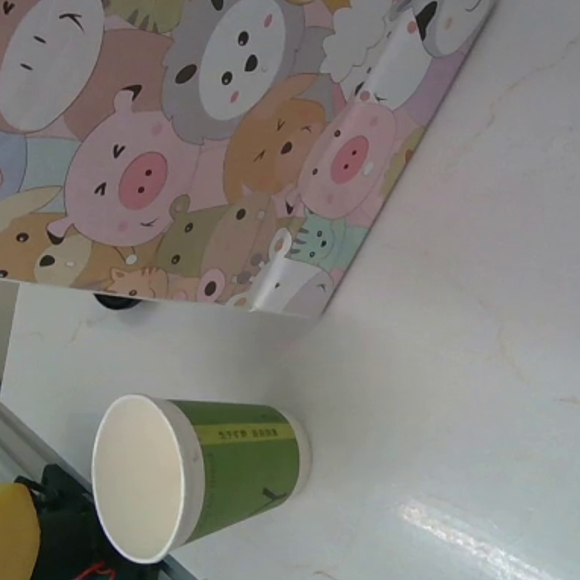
To lose sight of the lidless green cup as quickly as possible by panning, which way should the camera go, right or left?
Right.
After a horizontal flip of this frame, like a selfie preview, where would the cartoon-printed paper gift bag at pixel (145, 119) appear: left or right?
Right.
With the camera held level facing south, which way from centre lies the lidless green cup, west or east?
East.
